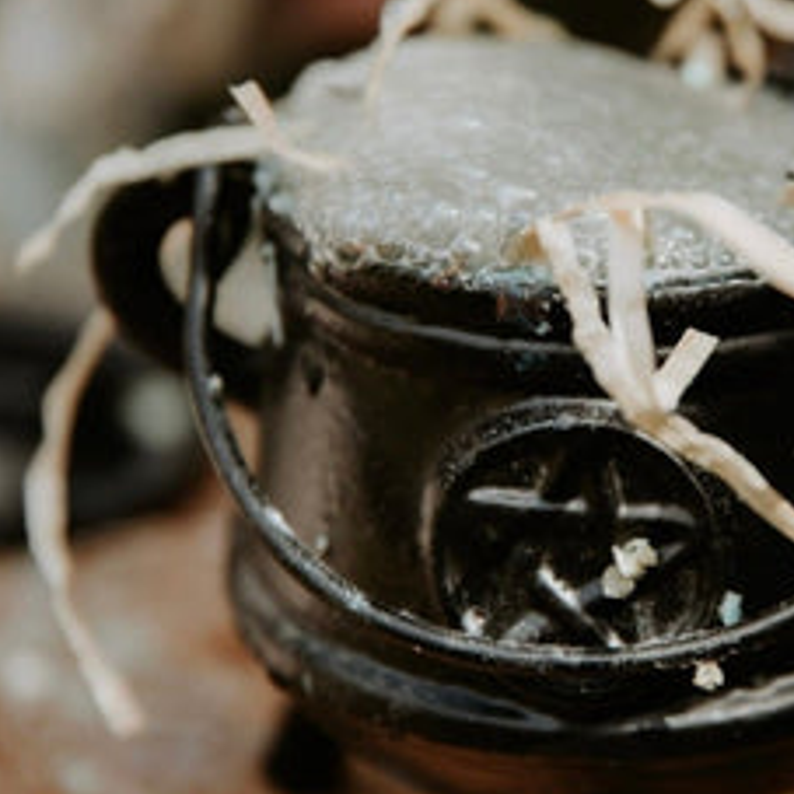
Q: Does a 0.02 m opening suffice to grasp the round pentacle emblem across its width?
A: No.
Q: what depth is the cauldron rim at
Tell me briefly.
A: Roughly 0.458 m.
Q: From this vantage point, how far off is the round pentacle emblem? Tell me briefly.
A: 0.467 m.
